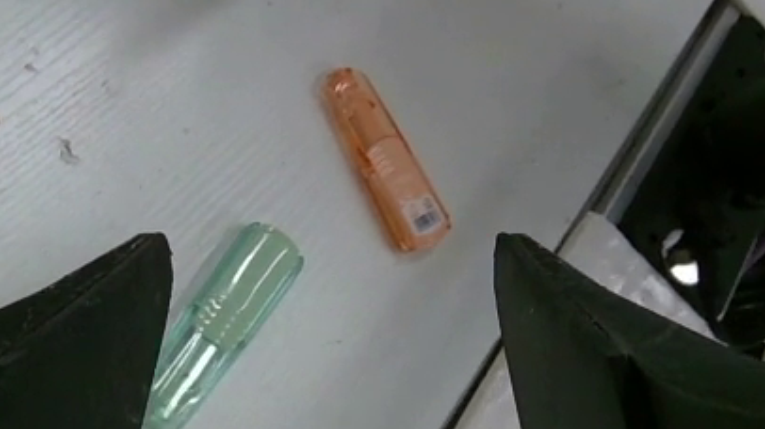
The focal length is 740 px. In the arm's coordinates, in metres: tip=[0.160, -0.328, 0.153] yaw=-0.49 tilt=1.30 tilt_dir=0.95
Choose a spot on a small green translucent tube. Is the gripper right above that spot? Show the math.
Small green translucent tube: at (260, 266)
Going straight down, the gripper lands at: (189, 339)
Error right in the image ≈ 0.025 m
Error up in the image ≈ 0.028 m
Image right, in the arm's axes = (cos(yaw), sin(yaw)) = (cos(-0.49), sin(-0.49)) = (0.882, -0.471)
Image up, in the arm's axes = (-sin(yaw), cos(yaw)) = (0.471, 0.882)
Move = error right × image right + error up × image up = 0.025 × (0.882, -0.471) + 0.028 × (0.471, 0.882) = (0.035, 0.013) m
Target = tip + move = (0.160, -0.328) + (0.035, 0.013) = (0.195, -0.315) m
Length of the move = √(0.035² + 0.013²) = 0.037 m
Lined up (within 0.02 m)? 0.037 ≥ 0.02, so no
